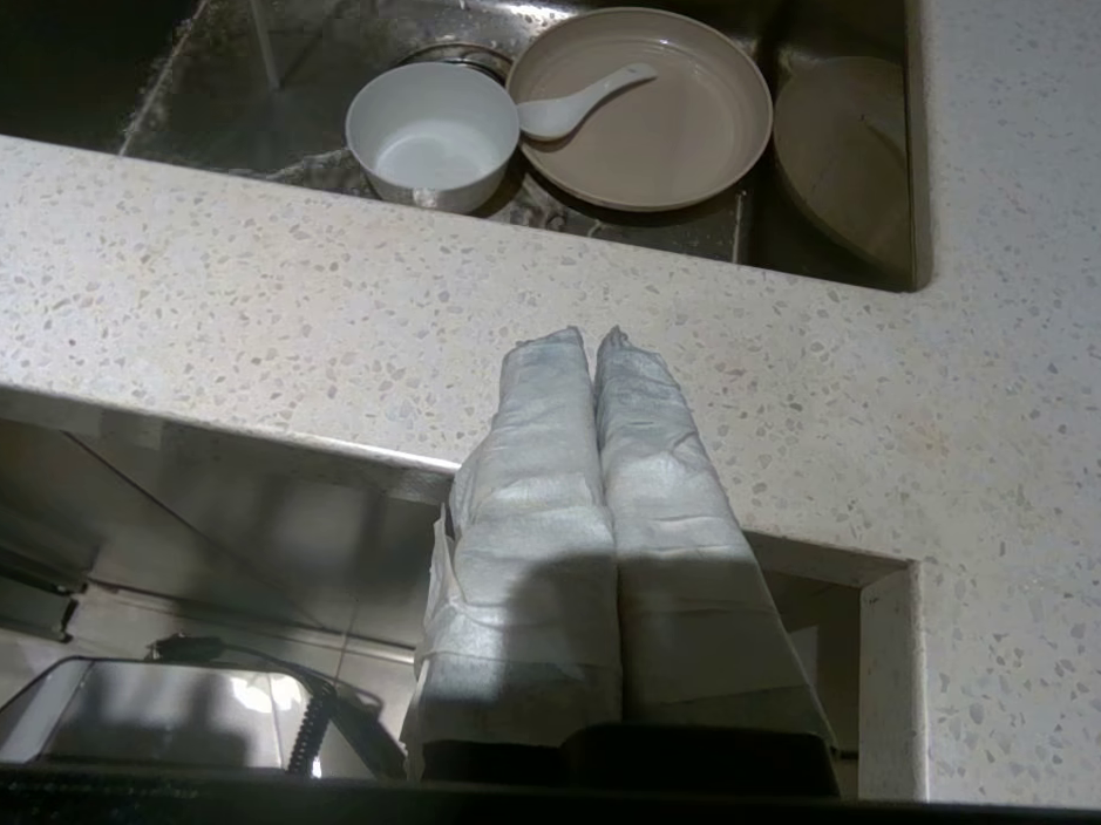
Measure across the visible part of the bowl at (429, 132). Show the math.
Actual span ≈ 12.7 cm
Endpoints: (344, 117), (516, 149)
Apparent span = √((516 - 344)² + (149 - 117)²) = 175 px
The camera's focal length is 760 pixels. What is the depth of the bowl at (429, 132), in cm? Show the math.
Distance = focal length × actual span / apparent span = 760 × 12.7 / 175 = 55.2 cm
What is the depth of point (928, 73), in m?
0.32
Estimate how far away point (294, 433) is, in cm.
25.0
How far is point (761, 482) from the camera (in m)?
0.24
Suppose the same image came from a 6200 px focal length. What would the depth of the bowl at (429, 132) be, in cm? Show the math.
Distance = focal length × actual span / apparent span = 6200 × 12.7 / 175 = 449.9 cm
